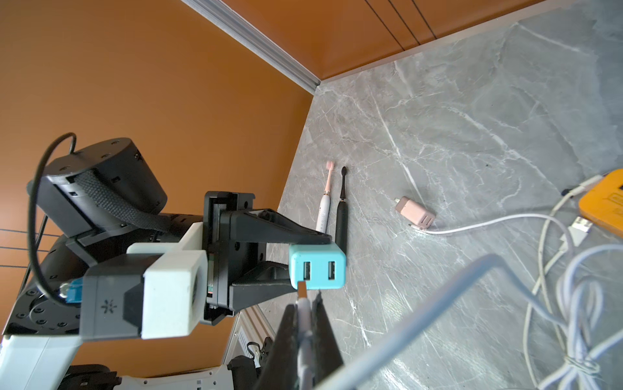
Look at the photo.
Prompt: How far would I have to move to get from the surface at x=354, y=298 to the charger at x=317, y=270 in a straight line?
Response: ~12.7 inches

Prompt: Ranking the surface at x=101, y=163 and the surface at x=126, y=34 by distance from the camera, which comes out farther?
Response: the surface at x=126, y=34

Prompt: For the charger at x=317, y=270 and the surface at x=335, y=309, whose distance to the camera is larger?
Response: the surface at x=335, y=309

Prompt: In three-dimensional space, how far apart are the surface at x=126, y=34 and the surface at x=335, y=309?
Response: ~29.5 inches

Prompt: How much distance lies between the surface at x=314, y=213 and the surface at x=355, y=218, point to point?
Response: ~5.6 inches

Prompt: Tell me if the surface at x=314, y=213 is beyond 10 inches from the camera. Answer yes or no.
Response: yes

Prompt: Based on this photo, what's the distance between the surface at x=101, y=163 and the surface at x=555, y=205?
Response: ~17.9 inches

